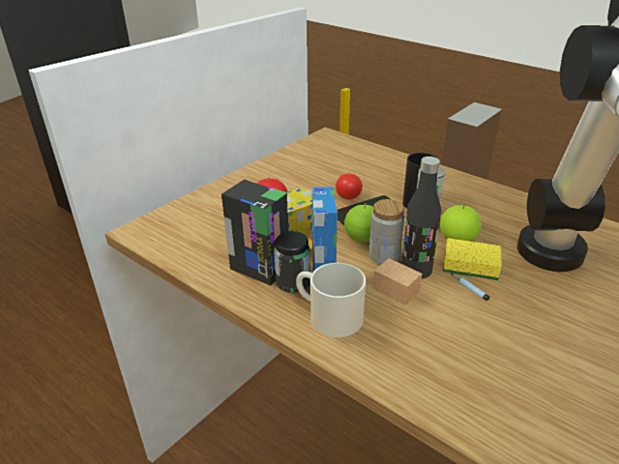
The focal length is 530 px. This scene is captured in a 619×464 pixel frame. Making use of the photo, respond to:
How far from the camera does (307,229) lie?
1.102 metres

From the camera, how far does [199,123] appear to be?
1.311m

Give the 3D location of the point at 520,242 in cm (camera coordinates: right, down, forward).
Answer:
(41.9, 2.0, 103.2)

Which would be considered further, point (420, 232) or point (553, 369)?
point (420, 232)

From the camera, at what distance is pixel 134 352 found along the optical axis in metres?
1.422

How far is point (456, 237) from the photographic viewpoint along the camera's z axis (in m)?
1.039

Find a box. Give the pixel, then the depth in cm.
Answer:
(397, 281), 91.2 cm

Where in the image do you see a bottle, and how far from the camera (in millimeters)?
(423, 220), 913 millimeters

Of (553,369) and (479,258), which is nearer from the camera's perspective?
(553,369)

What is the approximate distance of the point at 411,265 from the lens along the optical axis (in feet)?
3.191

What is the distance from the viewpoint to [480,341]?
850 millimetres

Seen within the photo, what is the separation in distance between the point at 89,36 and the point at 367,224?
146.5cm

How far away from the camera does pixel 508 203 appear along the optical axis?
1.209 meters

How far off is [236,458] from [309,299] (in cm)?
96.8

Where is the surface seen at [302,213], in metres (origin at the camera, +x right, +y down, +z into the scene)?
(-0.014, -0.038, 1.072)

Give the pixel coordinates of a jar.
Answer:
(386, 231)

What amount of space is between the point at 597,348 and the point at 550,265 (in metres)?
0.200

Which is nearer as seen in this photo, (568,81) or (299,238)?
(568,81)

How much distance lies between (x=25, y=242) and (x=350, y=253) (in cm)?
213.5

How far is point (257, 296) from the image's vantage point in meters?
0.952

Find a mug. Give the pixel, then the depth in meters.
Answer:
(335, 308), 0.830 meters
